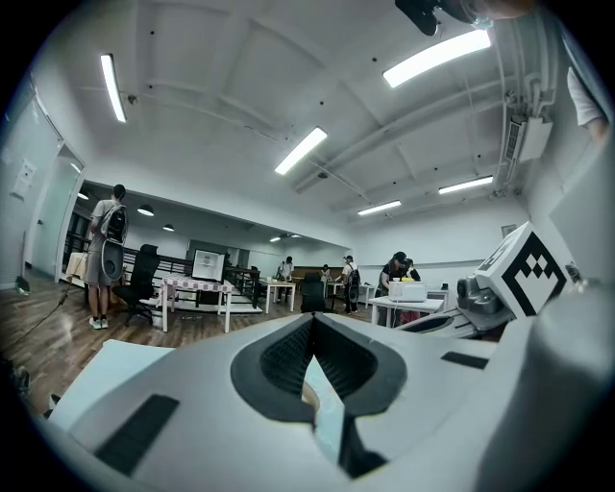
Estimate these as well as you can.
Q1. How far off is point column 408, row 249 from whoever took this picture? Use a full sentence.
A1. The depth at point column 408, row 249 is 3.92m.

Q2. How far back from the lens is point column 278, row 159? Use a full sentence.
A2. Point column 278, row 159 appears at a camera distance of 3.09m.

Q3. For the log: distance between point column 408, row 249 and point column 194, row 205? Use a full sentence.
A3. Going straight from point column 408, row 249 to point column 194, row 205 covers 5.65m.

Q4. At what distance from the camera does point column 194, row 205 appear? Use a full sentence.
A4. The picture puts point column 194, row 205 at a depth of 2.46m.

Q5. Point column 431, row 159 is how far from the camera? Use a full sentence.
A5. The distance from the camera to point column 431, row 159 is 2.25m.

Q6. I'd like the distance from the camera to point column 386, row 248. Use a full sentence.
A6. From where the picture was taken, point column 386, row 248 is about 4.46m away.

